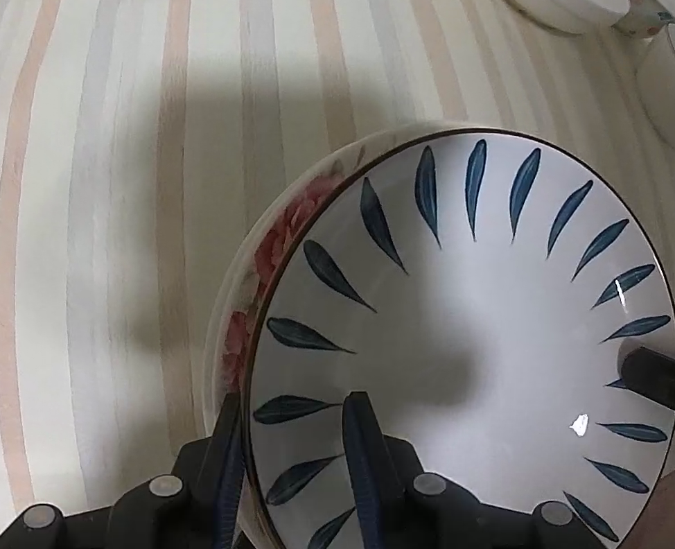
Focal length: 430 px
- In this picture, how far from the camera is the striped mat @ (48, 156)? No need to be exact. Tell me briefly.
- The estimated depth of the striped mat @ (48, 156) from the camera is 16 centimeters.
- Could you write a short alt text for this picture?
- A gripper reaches over a white plate with blue petal-like marks, stacked on a floral dish on a striped surface.
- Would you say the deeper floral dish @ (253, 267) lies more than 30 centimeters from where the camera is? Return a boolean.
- False
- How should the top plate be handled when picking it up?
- Grip it gently by the rim and lift it slowly, so it doesn't chip or knock the dish beneath it.
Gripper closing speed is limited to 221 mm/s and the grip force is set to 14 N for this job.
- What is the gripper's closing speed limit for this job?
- The closing speed limit is 221 mm/s.
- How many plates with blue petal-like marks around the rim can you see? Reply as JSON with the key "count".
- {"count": 1}
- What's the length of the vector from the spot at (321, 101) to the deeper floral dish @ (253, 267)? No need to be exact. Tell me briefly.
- Between the spot at (321, 101) and the deeper floral dish @ (253, 267), the distance is 10 centimeters.
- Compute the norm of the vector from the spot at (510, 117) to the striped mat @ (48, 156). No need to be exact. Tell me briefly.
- The spot at (510, 117) and the striped mat @ (48, 156) are 24 centimeters apart.
